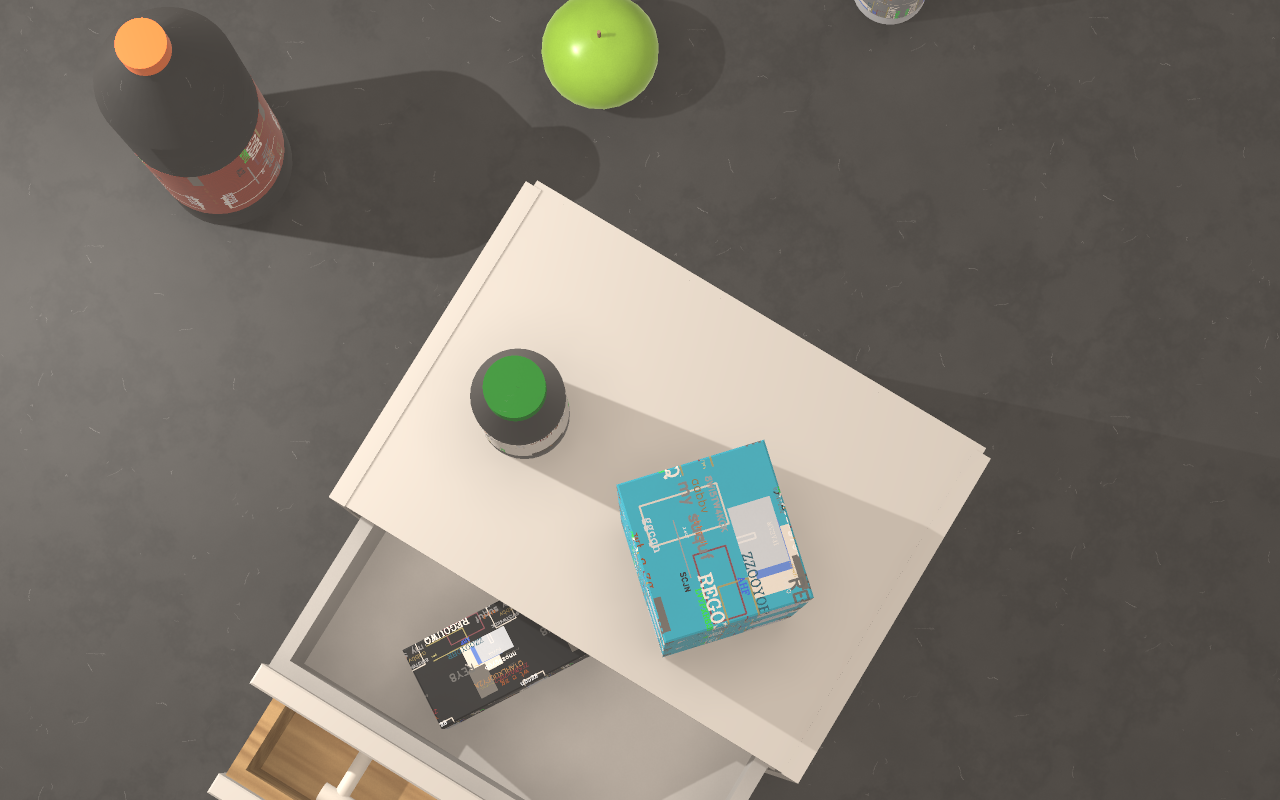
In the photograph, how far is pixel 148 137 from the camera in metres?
1.538

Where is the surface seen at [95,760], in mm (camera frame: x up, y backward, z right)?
(-241, -1730, -365)

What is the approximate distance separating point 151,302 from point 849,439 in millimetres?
631

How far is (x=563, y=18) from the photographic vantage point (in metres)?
1.729

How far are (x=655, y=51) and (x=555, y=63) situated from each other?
0.225 ft

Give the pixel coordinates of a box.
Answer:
[713,548]

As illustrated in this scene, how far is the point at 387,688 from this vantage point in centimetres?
139.3

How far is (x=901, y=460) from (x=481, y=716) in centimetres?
26.8

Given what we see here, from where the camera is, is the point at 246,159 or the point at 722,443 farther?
the point at 246,159

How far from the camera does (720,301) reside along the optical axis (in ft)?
4.390

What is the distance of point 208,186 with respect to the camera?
5.425ft

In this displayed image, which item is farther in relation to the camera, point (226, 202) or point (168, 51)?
point (226, 202)

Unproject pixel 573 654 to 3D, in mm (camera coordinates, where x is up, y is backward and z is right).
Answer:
(-133, -1348, -35)

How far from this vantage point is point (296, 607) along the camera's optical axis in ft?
5.718

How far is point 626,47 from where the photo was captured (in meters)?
1.720

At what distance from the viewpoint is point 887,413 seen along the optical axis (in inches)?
52.38

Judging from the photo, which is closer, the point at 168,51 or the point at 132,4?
the point at 168,51

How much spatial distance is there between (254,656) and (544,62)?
446 millimetres
